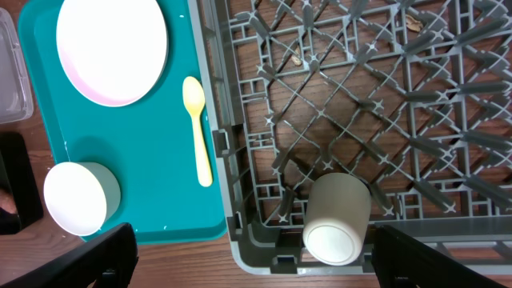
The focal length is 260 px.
Q1. Give the position of the small white cup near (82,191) in the camera frame (x right, y up, z backward), in mm.
A1. (-264, -75, -398)

